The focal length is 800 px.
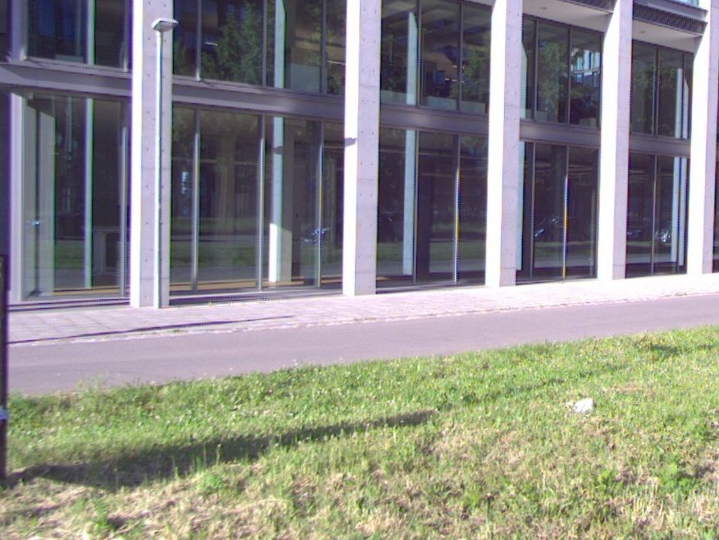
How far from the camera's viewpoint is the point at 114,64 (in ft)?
56.0

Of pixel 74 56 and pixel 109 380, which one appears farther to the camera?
pixel 74 56

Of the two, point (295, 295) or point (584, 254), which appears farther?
point (584, 254)

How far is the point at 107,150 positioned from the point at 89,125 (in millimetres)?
1698

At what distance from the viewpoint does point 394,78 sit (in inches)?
1154

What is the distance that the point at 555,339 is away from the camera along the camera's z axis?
1071 cm

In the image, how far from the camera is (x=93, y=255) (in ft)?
56.5

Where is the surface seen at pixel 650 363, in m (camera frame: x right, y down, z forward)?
(2.92, 0.91, 7.75)

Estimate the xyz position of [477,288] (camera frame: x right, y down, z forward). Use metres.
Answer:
(2.51, 0.38, 16.82)

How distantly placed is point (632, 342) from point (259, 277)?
11.2 metres

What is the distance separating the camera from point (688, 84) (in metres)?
26.2

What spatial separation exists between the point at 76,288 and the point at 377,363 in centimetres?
973

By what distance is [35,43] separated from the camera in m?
15.0

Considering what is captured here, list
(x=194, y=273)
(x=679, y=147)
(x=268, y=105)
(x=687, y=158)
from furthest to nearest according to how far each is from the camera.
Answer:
(x=687, y=158), (x=679, y=147), (x=194, y=273), (x=268, y=105)

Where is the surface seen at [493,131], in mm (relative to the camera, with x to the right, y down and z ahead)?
(3099, -3039, 17965)

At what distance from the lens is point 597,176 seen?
21979mm

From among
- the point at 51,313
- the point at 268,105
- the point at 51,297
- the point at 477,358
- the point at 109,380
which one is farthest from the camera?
the point at 268,105

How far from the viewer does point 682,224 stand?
23.9 metres

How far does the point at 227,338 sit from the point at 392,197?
337 inches

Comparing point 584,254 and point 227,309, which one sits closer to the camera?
point 227,309

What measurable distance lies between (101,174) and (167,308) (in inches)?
187

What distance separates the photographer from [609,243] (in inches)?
782

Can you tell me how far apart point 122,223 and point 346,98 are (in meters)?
4.83
